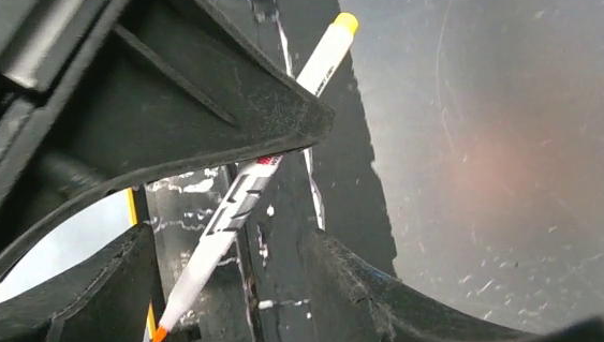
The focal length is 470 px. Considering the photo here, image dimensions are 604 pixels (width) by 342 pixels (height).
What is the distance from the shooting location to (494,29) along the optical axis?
42.3cm

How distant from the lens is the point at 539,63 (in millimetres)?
418

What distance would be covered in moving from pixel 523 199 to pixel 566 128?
7.0cm

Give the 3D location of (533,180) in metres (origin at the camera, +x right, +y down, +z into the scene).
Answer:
(0.184, 0.008, 0.402)

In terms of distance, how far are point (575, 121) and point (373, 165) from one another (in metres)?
0.166

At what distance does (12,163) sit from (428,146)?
349 mm

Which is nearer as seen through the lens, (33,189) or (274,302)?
(33,189)

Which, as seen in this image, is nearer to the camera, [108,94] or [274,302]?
[108,94]

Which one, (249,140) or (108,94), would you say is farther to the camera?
(249,140)

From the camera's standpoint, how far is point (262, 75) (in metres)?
0.150

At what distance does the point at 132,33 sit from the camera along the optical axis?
0.120 meters

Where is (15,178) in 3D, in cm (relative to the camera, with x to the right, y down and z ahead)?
(-6.7, 0.2, 10.0)

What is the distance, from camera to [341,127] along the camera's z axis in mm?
404

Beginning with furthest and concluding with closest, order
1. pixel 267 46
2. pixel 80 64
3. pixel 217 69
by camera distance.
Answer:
pixel 267 46, pixel 217 69, pixel 80 64

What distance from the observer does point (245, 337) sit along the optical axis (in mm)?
374

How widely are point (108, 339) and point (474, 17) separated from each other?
1.367ft

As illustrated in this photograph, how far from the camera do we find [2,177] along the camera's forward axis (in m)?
0.098

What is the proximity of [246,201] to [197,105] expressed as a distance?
3.6cm

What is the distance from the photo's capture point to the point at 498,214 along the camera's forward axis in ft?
1.300

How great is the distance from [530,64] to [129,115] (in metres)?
0.384

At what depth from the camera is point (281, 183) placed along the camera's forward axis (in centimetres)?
39.8

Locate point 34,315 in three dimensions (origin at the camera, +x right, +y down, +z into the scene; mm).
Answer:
(-44, 24, 70)

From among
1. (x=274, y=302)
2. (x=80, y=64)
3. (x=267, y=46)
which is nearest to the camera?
(x=80, y=64)
